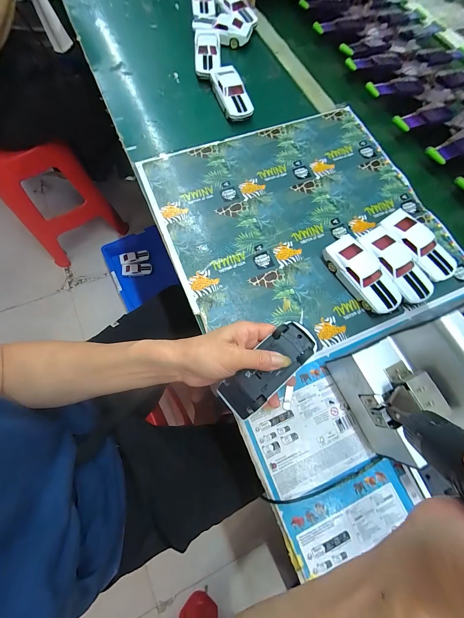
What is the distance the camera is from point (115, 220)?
123.4cm

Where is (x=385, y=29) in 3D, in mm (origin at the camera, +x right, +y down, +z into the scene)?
(347, -633, 567)

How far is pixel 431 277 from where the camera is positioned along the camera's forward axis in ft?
1.27

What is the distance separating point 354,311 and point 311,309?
66 mm

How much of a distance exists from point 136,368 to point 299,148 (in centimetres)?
48.8

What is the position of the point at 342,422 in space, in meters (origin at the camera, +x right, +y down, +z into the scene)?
(0.145, 0.150, 0.330)

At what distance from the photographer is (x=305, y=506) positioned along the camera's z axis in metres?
0.30

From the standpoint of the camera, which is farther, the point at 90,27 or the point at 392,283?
the point at 90,27

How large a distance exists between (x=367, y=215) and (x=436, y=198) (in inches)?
7.26

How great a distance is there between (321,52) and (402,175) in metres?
0.42

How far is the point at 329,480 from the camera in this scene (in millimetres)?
307

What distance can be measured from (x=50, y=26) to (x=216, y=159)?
2.231ft

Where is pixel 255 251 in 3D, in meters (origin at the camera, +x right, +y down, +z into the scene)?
(0.039, -0.094, 0.409)

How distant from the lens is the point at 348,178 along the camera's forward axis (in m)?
0.47

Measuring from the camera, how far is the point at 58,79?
767mm

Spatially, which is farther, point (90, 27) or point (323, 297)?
point (90, 27)

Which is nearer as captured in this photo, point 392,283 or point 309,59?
point 392,283

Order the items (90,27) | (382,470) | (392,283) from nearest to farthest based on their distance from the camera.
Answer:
(382,470) < (392,283) < (90,27)

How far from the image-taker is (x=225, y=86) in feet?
1.59

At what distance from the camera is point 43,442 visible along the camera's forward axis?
306 mm

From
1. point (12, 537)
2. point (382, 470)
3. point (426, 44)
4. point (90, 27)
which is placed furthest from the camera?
point (90, 27)

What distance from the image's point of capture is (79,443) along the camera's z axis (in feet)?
1.23

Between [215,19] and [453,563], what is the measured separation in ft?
2.93
